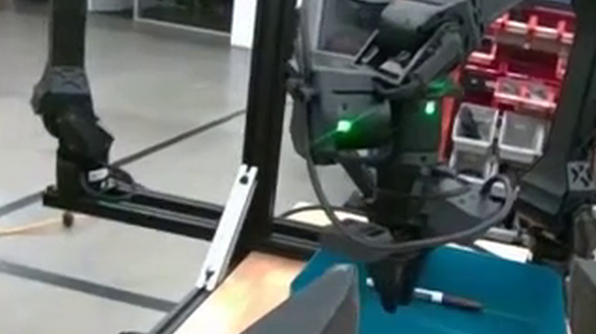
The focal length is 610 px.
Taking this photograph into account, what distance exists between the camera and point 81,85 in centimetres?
80.3

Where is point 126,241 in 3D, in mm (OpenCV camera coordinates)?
(-668, 300, 2572)

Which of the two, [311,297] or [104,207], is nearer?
[311,297]

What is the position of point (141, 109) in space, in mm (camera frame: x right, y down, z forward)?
(-965, -362, 4094)

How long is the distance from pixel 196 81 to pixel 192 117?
100.2 centimetres

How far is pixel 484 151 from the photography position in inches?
88.27

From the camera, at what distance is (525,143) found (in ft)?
7.329

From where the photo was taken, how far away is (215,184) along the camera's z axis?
3.142 meters

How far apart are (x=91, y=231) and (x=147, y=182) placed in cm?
48.0

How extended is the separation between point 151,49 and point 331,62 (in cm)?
529.9

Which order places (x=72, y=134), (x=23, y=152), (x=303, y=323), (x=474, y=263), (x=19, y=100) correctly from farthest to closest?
(x=19, y=100) → (x=23, y=152) → (x=72, y=134) → (x=474, y=263) → (x=303, y=323)

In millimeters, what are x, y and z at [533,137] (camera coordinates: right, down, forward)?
(902, -113, 2225)

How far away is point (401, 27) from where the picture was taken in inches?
19.19

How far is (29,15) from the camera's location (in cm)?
581.3

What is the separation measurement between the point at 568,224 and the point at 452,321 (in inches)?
6.65

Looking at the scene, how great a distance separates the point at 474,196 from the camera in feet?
1.652

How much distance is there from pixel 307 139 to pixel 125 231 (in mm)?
2303

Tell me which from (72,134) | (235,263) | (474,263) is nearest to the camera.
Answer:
(474,263)

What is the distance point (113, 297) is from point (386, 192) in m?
1.841

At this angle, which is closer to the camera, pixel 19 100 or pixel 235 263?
pixel 235 263

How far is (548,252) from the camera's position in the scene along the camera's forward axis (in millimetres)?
656

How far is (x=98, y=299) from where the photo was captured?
215.1 centimetres

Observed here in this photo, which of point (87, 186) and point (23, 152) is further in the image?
point (23, 152)
